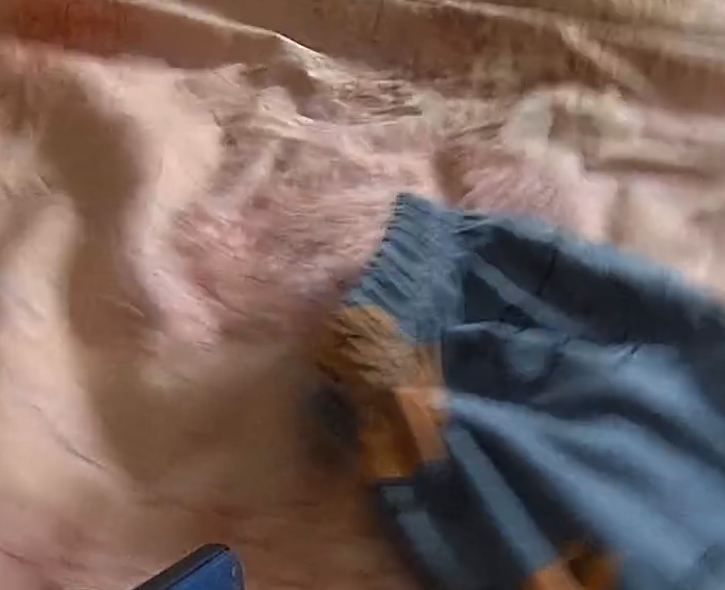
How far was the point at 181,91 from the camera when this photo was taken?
13.99 inches

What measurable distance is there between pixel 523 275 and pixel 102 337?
0.423 feet

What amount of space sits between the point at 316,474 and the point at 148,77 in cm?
24.1

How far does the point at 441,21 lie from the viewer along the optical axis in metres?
0.412

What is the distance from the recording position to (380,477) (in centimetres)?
17.8

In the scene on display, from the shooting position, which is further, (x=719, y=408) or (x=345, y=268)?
(x=345, y=268)

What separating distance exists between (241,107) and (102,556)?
22.9 cm

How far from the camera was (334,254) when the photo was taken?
26.7 centimetres

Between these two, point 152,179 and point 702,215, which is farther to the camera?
point 702,215

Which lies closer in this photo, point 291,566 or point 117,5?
point 291,566

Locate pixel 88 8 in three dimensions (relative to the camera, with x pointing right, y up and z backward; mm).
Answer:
(-161, 164, -405)

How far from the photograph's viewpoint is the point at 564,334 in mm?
220

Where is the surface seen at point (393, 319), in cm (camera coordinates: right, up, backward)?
(0.8, -0.6, -19.4)

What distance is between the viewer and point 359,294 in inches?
7.73

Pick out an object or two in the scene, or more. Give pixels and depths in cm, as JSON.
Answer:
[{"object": "pants", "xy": [646, 414], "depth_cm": 20.4}]

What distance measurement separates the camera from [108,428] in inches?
8.03

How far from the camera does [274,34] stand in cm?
39.4

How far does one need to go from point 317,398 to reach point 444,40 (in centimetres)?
27.5
